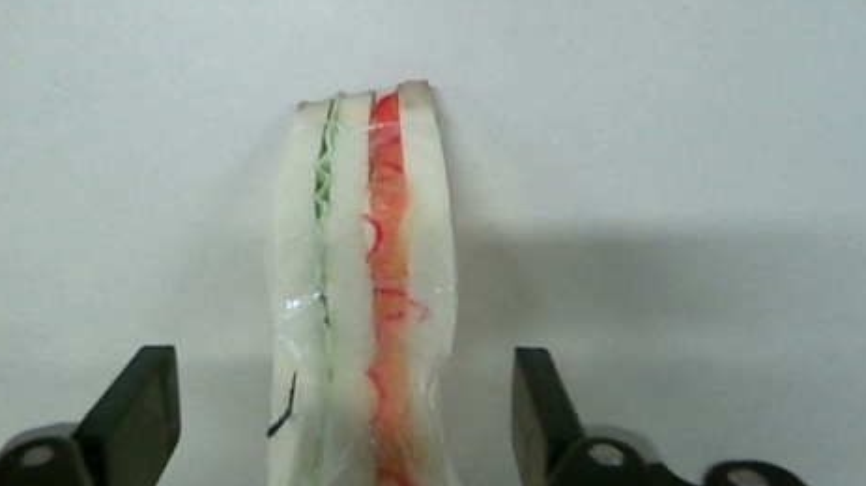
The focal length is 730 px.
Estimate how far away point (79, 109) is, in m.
0.251
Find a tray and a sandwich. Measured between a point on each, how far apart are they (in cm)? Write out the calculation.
Tray: at (736, 167), depth ≈ 24.5 cm
Sandwich: at (365, 335), depth ≈ 19.7 cm
Gap in the image plane ≈ 13.1 cm
Depth gap = 24.5 − 19.7 = 4.8 cm
Total distance = √(gap in the image plane² + depth gap²) = √(13.1² + 4.8²) = 14.0 cm
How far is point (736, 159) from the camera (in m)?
0.245
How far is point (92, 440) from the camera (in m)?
0.117
